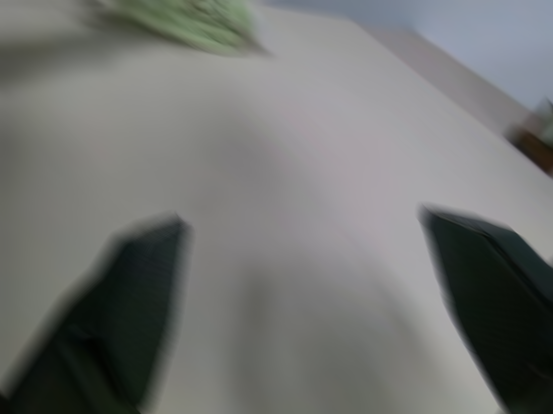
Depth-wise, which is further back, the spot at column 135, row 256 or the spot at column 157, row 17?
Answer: The spot at column 157, row 17 is further.
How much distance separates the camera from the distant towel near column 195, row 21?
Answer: It's about 15.3 inches away.
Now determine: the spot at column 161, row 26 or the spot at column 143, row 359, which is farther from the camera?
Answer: The spot at column 161, row 26 is deeper.
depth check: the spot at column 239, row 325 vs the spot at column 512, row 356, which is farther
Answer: The spot at column 239, row 325 sits farther back.
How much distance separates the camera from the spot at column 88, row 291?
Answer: About 2.4 inches.
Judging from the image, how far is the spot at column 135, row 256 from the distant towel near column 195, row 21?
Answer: Looks like 15.6 inches.
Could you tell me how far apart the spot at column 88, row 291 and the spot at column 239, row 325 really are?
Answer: ~4.7 inches
